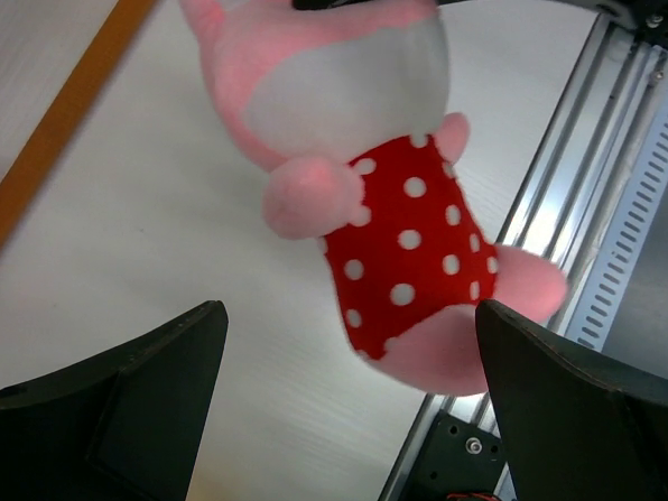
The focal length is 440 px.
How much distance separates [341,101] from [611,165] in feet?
1.225

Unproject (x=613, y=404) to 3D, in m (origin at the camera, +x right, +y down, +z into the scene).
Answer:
(0.045, 0.025, 0.069)

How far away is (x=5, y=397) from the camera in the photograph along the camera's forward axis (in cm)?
7.2

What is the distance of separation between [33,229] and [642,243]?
1.748 feet

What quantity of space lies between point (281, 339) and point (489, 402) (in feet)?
0.619

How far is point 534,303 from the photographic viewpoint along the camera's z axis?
0.183 meters

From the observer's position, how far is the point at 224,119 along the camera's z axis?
0.156 meters

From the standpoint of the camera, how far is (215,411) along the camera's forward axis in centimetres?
34.9

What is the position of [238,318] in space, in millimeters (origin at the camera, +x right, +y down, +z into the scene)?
(-78, 56, 357)

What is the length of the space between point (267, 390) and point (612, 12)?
1.060 feet

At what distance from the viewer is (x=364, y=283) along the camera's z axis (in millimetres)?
159

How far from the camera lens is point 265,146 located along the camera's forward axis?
155 millimetres

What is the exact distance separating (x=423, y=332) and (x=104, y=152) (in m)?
0.313

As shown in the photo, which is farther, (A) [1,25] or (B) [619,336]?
(B) [619,336]

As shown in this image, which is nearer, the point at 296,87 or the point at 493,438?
the point at 296,87

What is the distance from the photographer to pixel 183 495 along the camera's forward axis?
0.114 metres

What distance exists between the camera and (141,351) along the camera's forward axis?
99 millimetres

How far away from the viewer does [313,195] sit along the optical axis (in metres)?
0.127

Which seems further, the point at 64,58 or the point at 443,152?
the point at 64,58

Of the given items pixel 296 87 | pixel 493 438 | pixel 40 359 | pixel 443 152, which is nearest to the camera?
pixel 296 87

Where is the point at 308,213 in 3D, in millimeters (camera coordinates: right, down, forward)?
(-7, -11, 131)

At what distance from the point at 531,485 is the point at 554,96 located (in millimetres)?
405

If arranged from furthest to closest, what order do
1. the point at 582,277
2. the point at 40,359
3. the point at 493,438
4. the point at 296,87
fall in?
the point at 582,277 → the point at 493,438 → the point at 40,359 → the point at 296,87
